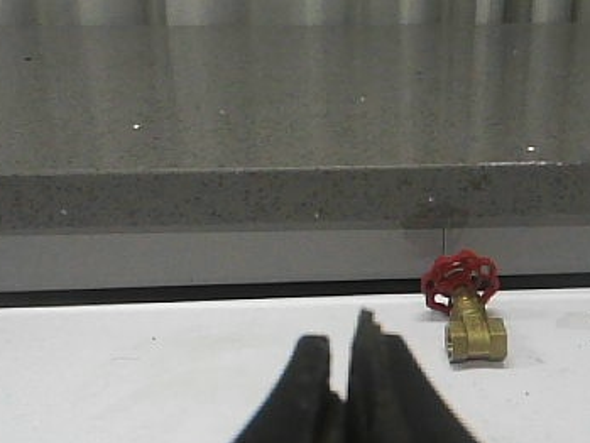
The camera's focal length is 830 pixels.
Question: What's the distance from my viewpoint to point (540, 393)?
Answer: 0.464 m.

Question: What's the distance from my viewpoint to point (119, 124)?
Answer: 0.666 m.

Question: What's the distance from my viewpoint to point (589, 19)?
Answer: 1.161 m.

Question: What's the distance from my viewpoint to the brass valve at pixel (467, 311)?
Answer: 0.509 m.

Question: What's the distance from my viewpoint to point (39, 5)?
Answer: 1.149 m.

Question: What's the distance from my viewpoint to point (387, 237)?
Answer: 0.577 m.

